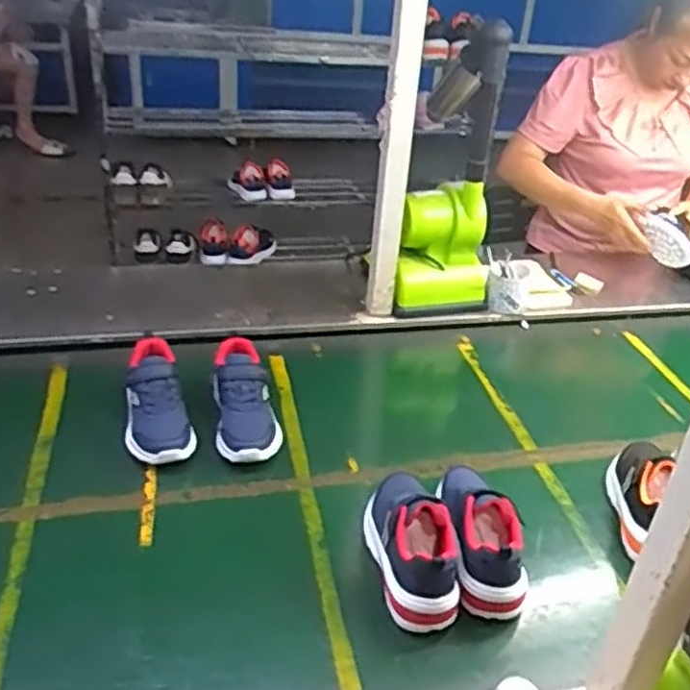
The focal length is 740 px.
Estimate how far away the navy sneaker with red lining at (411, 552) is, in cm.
88.3
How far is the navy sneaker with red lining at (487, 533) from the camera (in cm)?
90.7
